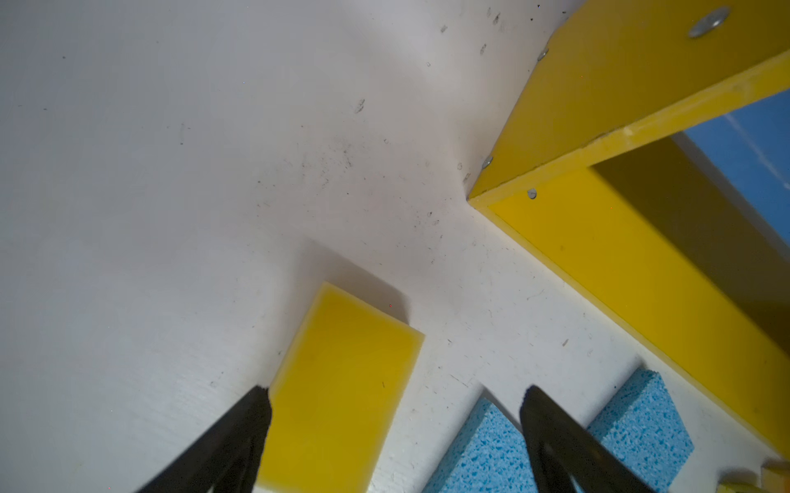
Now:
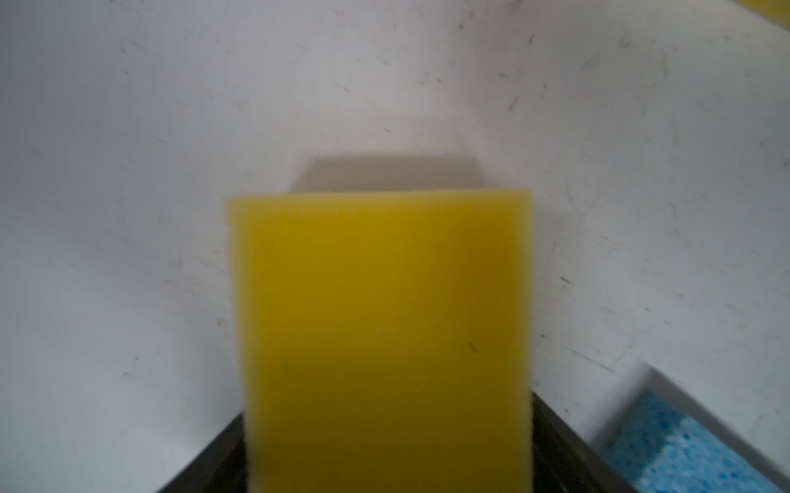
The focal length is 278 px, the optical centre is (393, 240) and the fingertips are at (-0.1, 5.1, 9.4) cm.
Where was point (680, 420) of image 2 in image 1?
[490, 405]
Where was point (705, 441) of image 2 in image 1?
[498, 415]
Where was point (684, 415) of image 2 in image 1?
[491, 403]
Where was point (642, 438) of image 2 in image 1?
[477, 417]
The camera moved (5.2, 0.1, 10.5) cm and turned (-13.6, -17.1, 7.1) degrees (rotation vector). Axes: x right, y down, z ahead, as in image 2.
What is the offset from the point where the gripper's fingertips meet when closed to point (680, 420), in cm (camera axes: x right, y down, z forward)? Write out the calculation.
Same point in image 1: (490, 405)
Lens distortion: small, but non-square pixels can throw off triangulation
Depth by eye ≈ 8.4 cm
Right of the camera ≈ 8.7 cm
Down from the camera ≈ 5.1 cm
Offset = (right, down, depth) − fingertips = (8.7, 5.1, 8.4) − (-0.1, 5.1, 9.4) = (8.8, 0.0, -1.0) cm
Between the fingers? no
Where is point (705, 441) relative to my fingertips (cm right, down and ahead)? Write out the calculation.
Same point in image 1: (498, 415)
Lens distortion: small, but non-square pixels can throw off triangulation
Depth by eye ≈ 8.3 cm
Right of the camera ≈ 9.4 cm
Down from the camera ≈ 5.7 cm
Offset = (right, down, depth) − fingertips = (9.4, 5.7, 8.3) − (-0.1, 5.1, 9.4) = (9.5, 0.6, -1.1) cm
Between the fingers? no
